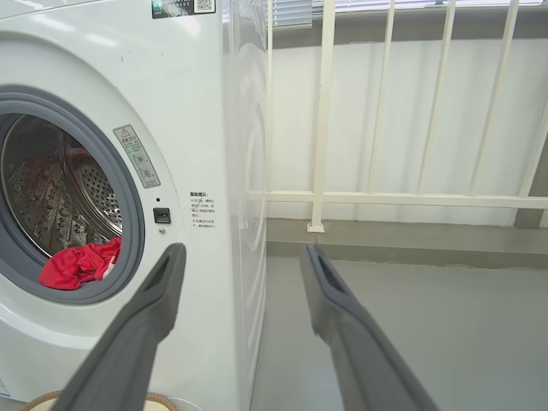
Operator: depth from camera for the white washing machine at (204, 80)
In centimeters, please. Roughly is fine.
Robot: It's roughly 28 cm from the lens.
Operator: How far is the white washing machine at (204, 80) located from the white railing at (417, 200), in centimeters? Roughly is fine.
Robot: Best guess: 105 cm.
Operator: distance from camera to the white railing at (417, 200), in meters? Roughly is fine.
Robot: That's 1.14 m.
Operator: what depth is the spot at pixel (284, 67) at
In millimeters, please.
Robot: 1042 mm.
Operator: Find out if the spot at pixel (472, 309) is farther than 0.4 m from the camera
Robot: Yep
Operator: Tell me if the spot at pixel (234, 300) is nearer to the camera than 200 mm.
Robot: Nope
